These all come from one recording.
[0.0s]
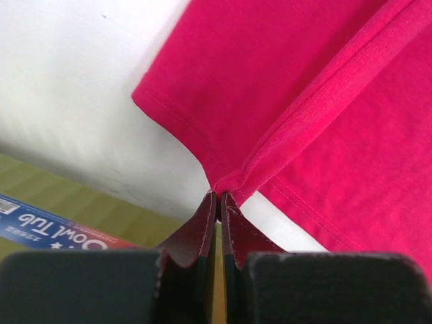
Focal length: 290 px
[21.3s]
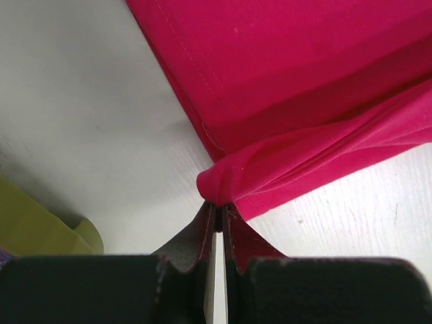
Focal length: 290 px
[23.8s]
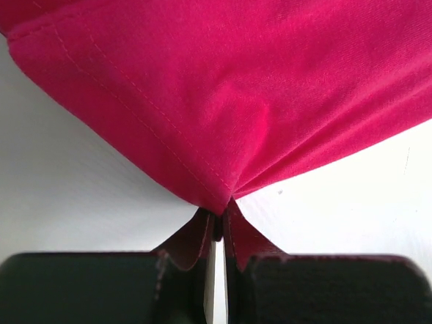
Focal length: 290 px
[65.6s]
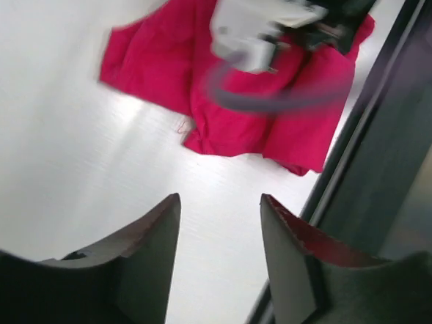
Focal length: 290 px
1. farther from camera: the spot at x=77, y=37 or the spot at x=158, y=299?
Seen from the camera, of the spot at x=77, y=37 and the spot at x=158, y=299 the further one is the spot at x=77, y=37.
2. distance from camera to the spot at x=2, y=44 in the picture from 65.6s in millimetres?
Looking through the camera, the spot at x=2, y=44 in the picture from 65.6s is about 248 mm away.
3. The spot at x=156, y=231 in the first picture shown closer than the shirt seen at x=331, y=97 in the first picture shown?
No.
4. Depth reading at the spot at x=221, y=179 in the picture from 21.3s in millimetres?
Relative to the camera, the spot at x=221, y=179 in the picture from 21.3s sits at a depth of 151 mm.
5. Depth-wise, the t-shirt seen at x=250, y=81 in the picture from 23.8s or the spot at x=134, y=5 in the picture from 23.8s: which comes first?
Weighing the t-shirt seen at x=250, y=81 in the picture from 23.8s against the spot at x=134, y=5 in the picture from 23.8s for camera distance, the nearer is the spot at x=134, y=5 in the picture from 23.8s.
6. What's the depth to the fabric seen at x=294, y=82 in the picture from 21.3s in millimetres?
The camera is separated from the fabric seen at x=294, y=82 in the picture from 21.3s by 170 mm.
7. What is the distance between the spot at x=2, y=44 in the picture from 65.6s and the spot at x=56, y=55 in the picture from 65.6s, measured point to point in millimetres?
The 3D distance between the spot at x=2, y=44 in the picture from 65.6s and the spot at x=56, y=55 in the picture from 65.6s comes to 40 mm.
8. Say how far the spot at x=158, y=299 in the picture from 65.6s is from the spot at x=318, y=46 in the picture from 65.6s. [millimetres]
The estimated distance from the spot at x=318, y=46 in the picture from 65.6s to the spot at x=158, y=299 in the picture from 65.6s is 234 mm.
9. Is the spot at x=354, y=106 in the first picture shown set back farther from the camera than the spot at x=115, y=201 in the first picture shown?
No.
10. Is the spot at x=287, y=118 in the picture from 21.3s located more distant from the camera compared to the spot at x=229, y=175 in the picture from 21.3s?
Yes.
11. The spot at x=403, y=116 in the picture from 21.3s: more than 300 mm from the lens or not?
No.
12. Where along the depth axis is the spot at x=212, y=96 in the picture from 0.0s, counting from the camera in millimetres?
The estimated depth of the spot at x=212, y=96 in the picture from 0.0s from the camera is 187 mm.
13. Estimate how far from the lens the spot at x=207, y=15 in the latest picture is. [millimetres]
In camera coordinates, the spot at x=207, y=15 in the latest picture has a depth of 285 mm.
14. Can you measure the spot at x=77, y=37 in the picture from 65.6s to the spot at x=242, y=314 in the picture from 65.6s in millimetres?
The distance separating the spot at x=77, y=37 in the picture from 65.6s and the spot at x=242, y=314 in the picture from 65.6s is roughly 356 mm.
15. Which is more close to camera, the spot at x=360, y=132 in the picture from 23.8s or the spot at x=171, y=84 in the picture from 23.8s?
Comparing the spot at x=360, y=132 in the picture from 23.8s and the spot at x=171, y=84 in the picture from 23.8s, the smaller distance from the camera belongs to the spot at x=171, y=84 in the picture from 23.8s.
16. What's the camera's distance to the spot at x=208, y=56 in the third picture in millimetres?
The spot at x=208, y=56 in the third picture sits 120 mm from the camera.
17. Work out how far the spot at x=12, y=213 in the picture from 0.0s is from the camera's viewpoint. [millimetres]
Along the camera's viewing axis, the spot at x=12, y=213 in the picture from 0.0s is 170 mm out.
